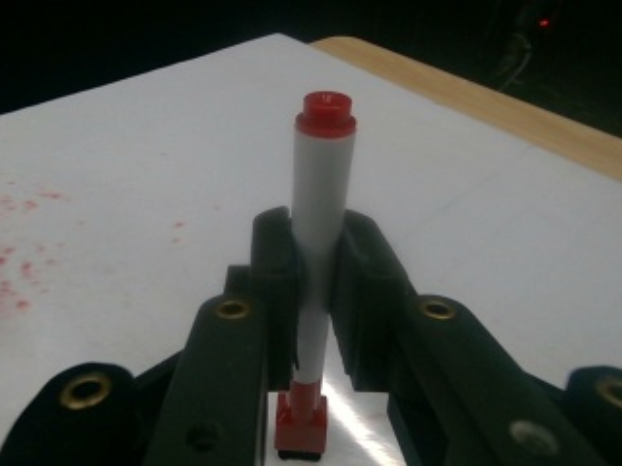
depth of the marker located at <321, 185>
=> approximately 8.2 cm
Pixel <86, 321> is how far from the camera?
=> approximately 17.6 cm
How far is pixel <448, 210> from where the picture was taken?
=> approximately 24.5 cm
What's the as-the-crow-flies distance from pixel <424, 406> to the marker located at <321, 185>?
=> approximately 4.2 cm
